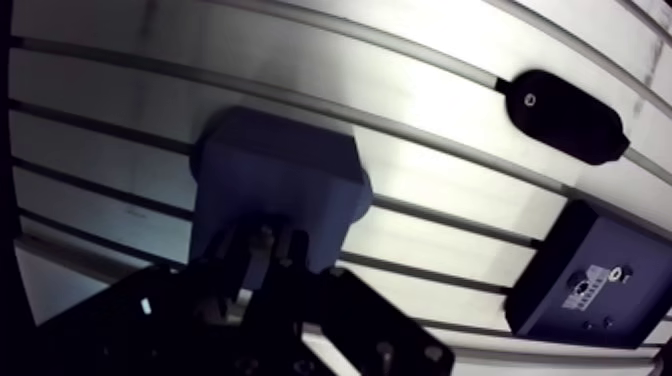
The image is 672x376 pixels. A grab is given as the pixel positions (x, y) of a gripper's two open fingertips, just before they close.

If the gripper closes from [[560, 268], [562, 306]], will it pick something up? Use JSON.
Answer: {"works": false, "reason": "slips"}

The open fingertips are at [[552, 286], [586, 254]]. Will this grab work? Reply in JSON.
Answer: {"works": false, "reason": "misses"}

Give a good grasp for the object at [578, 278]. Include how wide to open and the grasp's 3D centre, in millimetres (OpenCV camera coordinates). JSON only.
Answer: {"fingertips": [[560, 295], [594, 265]], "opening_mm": 41, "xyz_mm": [217, 72, 282]}

